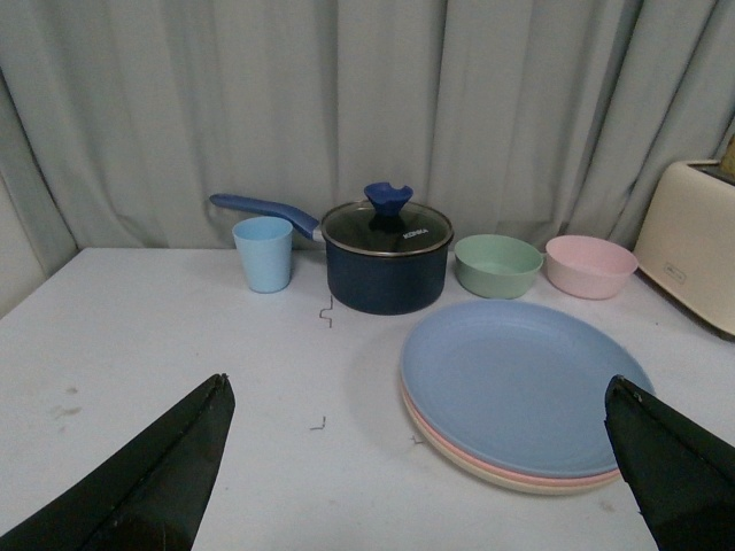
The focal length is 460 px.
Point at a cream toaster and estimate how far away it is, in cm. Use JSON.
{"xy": [685, 247], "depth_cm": 58.7}
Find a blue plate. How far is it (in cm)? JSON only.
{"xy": [509, 378], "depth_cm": 45.9}
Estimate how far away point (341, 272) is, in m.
0.562
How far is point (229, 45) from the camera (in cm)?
53.1
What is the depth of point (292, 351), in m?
0.504
